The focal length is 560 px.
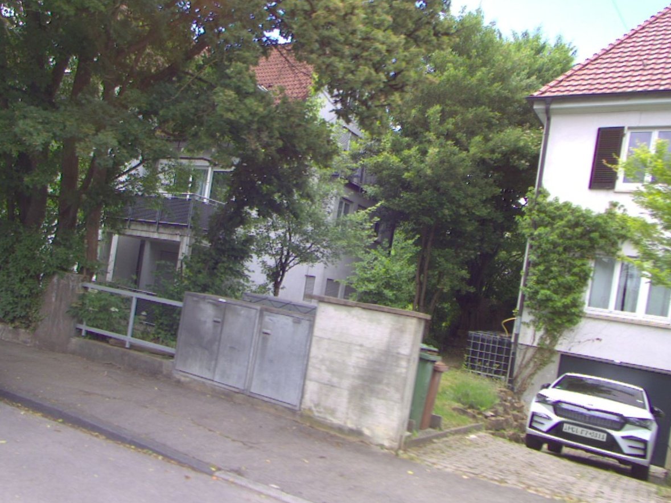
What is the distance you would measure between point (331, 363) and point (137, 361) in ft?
10.1

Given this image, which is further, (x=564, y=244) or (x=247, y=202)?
(x=564, y=244)

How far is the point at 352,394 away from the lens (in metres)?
6.24

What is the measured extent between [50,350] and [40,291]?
0.92 meters

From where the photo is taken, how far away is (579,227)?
14.6 meters

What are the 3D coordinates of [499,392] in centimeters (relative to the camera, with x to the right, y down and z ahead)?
(400, 334, 1399)

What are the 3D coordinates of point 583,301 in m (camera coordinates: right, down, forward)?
(6.10, 1.21, 14.49)

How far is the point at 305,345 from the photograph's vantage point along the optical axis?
6574mm

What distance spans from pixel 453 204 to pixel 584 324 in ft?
16.5

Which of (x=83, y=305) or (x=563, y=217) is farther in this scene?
(x=563, y=217)

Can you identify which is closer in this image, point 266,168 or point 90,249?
point 90,249

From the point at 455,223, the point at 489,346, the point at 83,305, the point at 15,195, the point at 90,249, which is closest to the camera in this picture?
the point at 83,305

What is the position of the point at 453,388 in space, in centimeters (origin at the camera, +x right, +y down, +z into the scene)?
(256, 291, 1245)

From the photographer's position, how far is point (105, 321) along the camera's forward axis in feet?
27.4

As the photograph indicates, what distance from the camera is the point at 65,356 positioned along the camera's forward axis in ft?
27.1

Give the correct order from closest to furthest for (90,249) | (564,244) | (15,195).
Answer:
(90,249), (15,195), (564,244)

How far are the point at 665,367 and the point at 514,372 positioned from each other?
3.27 meters

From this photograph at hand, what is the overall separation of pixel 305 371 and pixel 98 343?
12.2ft

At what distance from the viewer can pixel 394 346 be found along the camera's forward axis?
6.13m

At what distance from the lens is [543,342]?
48.4 feet

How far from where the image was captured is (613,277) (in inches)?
575

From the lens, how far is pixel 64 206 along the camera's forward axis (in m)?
9.41

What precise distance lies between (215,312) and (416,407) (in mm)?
2793
